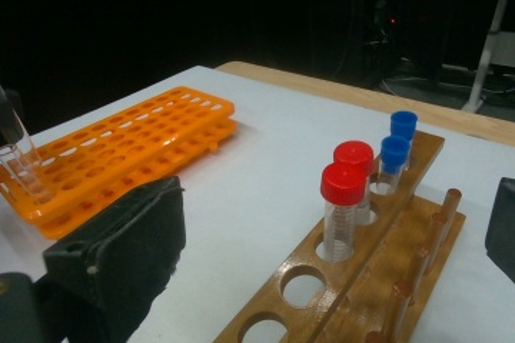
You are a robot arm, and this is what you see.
The red cap @ 352,153 doesn't move, so does the orange rack @ 133,147 have to travel farther from the camera or closer to the camera to get to it? -> closer
The blue cap @ 395,145 is fixed. To meet it, should the orange rack @ 133,147 go farther from the camera or closer to the camera? Reply with one of those two words. -> closer
Direction check: does moving the orange rack @ 133,147 to the blue cap @ 395,145 mean going left or right in the image? -> right
Across the image, toward the red cap @ 352,153, which way does the orange rack @ 133,147 need to go? Left or right? -> right
